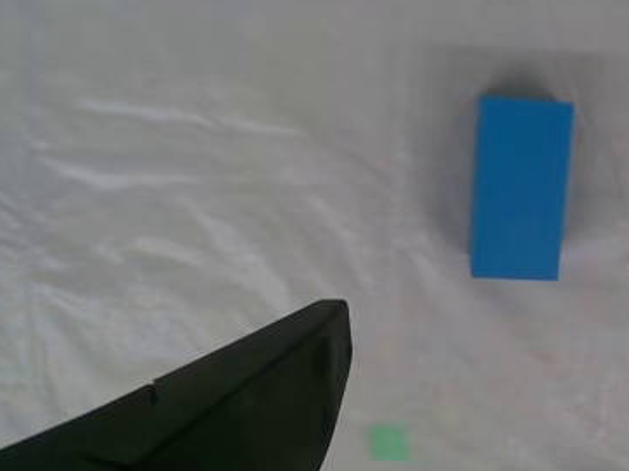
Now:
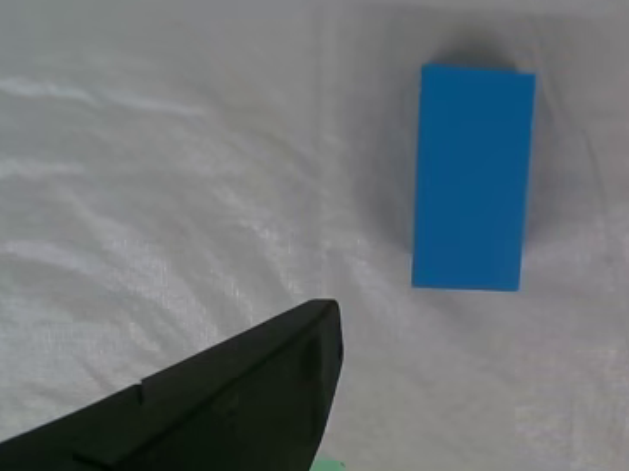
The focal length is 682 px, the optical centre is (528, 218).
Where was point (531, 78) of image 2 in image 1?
[569, 107]
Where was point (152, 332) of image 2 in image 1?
[250, 316]
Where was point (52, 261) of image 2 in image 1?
[170, 255]
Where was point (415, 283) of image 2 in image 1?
[474, 275]
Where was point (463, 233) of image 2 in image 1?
[513, 233]
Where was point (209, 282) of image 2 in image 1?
[298, 274]
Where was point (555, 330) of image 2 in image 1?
[585, 317]
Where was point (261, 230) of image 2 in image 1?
[342, 230]
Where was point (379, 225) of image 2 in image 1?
[439, 227]
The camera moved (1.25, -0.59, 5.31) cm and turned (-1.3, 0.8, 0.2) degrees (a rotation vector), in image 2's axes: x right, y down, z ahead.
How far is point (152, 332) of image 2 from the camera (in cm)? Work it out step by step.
Match in image 1: (250, 316)
Lens distortion: small
Corrected for the turn = (250, 316) rotated by (1.3, -0.8, -0.2) degrees = (240, 302)
Disparity in x = 240 - 152 = 88 px
Pixels from centre = 240 - 528 = -288 px
Depth = (focal length * move right - pixels from centre * move ahead) / disparity = (682 * 1.25 - (-288) * 5.31) / 88 = (852.5 - (-1529.28)) / 88 = 2381.78 / 88 = 27.1 cm
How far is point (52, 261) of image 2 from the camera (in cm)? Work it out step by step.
Match in image 1: (170, 255)
Lens distortion: too large to triangulate
Depth: about 25.9 cm
